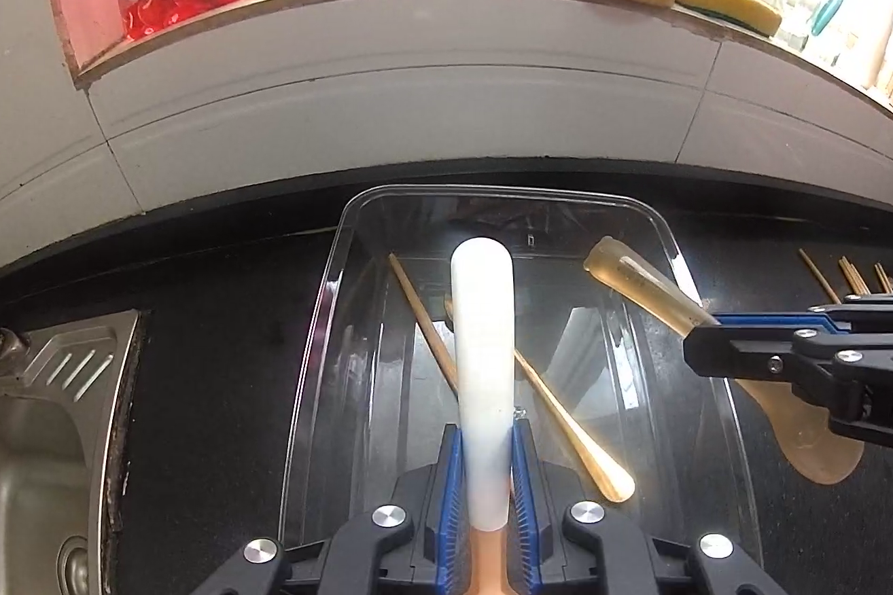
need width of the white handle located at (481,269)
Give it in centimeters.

around 1.6 centimeters

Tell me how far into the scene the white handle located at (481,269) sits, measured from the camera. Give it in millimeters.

around 123 millimeters

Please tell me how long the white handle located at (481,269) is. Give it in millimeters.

around 91 millimeters

